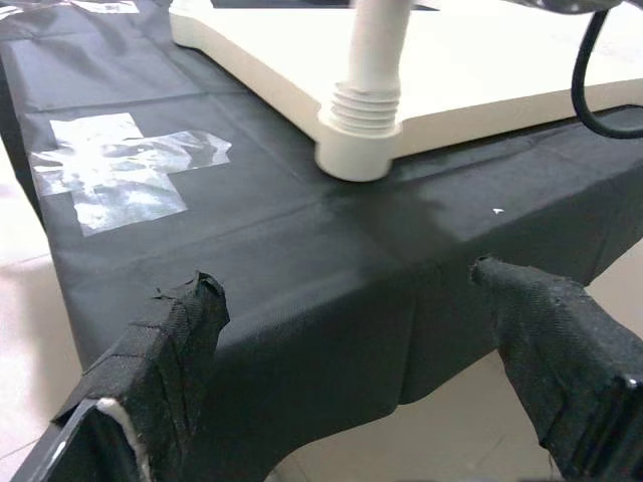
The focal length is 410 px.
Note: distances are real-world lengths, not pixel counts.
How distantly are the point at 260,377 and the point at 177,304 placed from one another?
4.15 inches

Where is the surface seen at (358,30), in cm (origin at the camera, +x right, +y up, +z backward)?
(1.9, 11.5, -22.4)

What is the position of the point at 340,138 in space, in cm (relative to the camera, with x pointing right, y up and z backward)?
(1.0, 6.3, -25.2)

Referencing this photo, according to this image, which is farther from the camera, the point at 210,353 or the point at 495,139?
the point at 495,139

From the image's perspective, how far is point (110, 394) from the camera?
6.0cm

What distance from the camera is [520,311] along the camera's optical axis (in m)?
0.085

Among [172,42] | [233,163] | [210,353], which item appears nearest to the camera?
[210,353]

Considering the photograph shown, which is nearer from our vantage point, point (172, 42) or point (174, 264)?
point (174, 264)

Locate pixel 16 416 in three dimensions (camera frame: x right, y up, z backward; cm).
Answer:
(-62.0, -35.8, -81.2)

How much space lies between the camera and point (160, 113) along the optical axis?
317 millimetres

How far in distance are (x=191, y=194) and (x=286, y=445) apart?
149mm

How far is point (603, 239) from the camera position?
0.352 meters

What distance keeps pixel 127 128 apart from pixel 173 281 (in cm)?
16.6

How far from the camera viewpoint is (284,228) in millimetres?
223

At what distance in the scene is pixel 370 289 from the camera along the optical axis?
0.198 metres

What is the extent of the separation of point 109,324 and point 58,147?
0.536 feet

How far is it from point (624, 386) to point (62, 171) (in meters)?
0.277

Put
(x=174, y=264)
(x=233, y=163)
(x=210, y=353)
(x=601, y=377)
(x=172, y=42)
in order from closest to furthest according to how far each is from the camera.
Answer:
1. (x=601, y=377)
2. (x=210, y=353)
3. (x=174, y=264)
4. (x=233, y=163)
5. (x=172, y=42)

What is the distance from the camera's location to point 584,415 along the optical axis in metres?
0.065

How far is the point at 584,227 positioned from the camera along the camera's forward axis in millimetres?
315

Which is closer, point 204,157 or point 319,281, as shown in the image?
point 319,281

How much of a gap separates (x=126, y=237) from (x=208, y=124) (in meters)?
0.141

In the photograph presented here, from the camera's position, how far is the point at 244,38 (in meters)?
0.382
